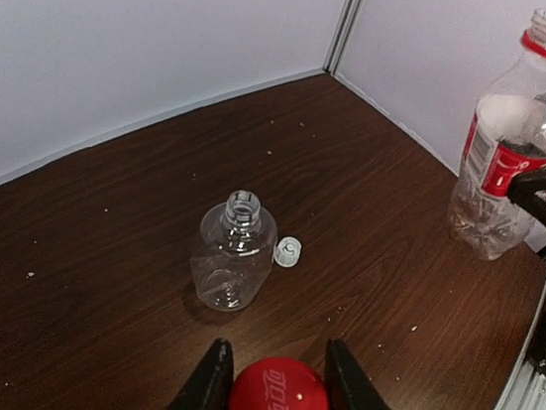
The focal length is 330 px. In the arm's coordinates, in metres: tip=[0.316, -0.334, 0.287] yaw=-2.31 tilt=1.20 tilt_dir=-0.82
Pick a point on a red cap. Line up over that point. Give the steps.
Red cap: at (276, 382)
Spot straight below the gripper: (278, 355)
Error right in the picture ≈ -0.003 m
Error up in the picture ≈ -0.010 m
Picture right, in the arm's axes = (cos(yaw), sin(yaw)) = (cos(-2.31), sin(-2.31)) = (-0.674, -0.739)
Picture up, in the arm's axes = (-sin(yaw), cos(yaw)) = (0.739, -0.674)
Move = error right · picture right + error up · picture up = -0.003 · (-0.674, -0.739) + (-0.010) · (0.739, -0.674) = (-0.005, 0.009) m
Target = tip + move = (0.316, -0.334) + (-0.005, 0.009) = (0.311, -0.325) m
Distance to move = √((-0.005)² + 0.009²) = 0.010 m
Lined up before the move (within 0.02 m)? 0.010 < 0.02, so yes
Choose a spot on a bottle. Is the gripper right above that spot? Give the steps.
Bottle: at (232, 261)
Spot straight below the gripper: (278, 355)
Error right in the picture ≈ -0.010 m
Error up in the picture ≈ 0.118 m
Picture right, in the arm's axes = (cos(yaw), sin(yaw)) = (cos(-2.31), sin(-2.31)) = (-0.674, -0.739)
Picture up, in the arm's axes = (-sin(yaw), cos(yaw)) = (0.739, -0.674)
Move = error right · picture right + error up · picture up = -0.010 · (-0.674, -0.739) + 0.118 · (0.739, -0.674) = (0.094, -0.072) m
Target = tip + move = (0.316, -0.334) + (0.094, -0.072) = (0.410, -0.406) m
Distance to move = √(0.094² + (-0.072)²) = 0.118 m
Lined up (within 0.02 m)? 0.118 ≥ 0.02, so no
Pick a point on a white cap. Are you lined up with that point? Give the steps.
White cap: at (289, 248)
Spot straight below the gripper: (278, 355)
Error right in the picture ≈ 0.065 m
Error up in the picture ≈ 0.205 m
Picture right, in the arm's axes = (cos(yaw), sin(yaw)) = (cos(-2.31), sin(-2.31)) = (-0.674, -0.739)
Picture up, in the arm's axes = (-sin(yaw), cos(yaw)) = (0.739, -0.674)
Move = error right · picture right + error up · picture up = 0.065 · (-0.674, -0.739) + 0.205 · (0.739, -0.674) = (0.108, -0.186) m
Target = tip + move = (0.316, -0.334) + (0.108, -0.186) = (0.424, -0.520) m
Distance to move = √(0.108² + (-0.186)²) = 0.215 m
Lined up (within 0.02 m)? 0.215 ≥ 0.02, so no
